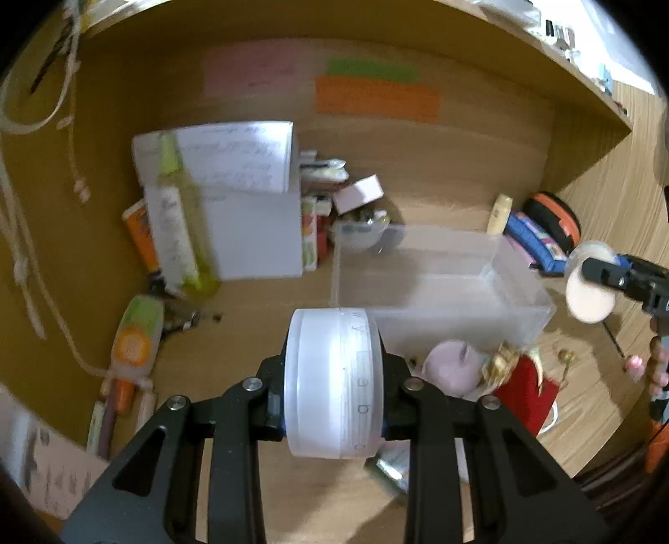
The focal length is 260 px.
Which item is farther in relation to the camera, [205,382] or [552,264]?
[552,264]

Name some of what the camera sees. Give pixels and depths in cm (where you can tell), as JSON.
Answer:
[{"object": "clear plastic bin", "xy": [522, 301]}, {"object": "red pouch", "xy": [527, 389], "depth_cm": 15.7}, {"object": "round frosted white jar", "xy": [334, 383], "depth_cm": 7.5}, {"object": "tub", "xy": [590, 293]}]

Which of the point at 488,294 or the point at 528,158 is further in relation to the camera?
the point at 528,158

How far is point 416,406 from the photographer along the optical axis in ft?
0.235

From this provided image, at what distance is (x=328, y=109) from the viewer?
0.340 m

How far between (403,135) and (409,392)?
16.24 inches

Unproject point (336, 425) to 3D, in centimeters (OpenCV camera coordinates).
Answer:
(0.1, 4.8, 6.9)

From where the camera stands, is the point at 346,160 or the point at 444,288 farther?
the point at 346,160

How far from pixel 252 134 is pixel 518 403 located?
33.5 cm

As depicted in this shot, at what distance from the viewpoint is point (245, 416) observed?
0.209 ft

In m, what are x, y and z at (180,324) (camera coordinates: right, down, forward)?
(-0.190, 0.067, 0.273)

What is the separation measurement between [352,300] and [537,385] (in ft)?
0.792

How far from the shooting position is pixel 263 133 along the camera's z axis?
8.20 inches

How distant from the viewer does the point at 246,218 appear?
30.5 cm

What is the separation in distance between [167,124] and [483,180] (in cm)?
59.2

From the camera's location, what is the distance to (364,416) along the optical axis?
7.0 centimetres

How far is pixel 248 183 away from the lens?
240 millimetres

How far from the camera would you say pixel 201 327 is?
27.9cm
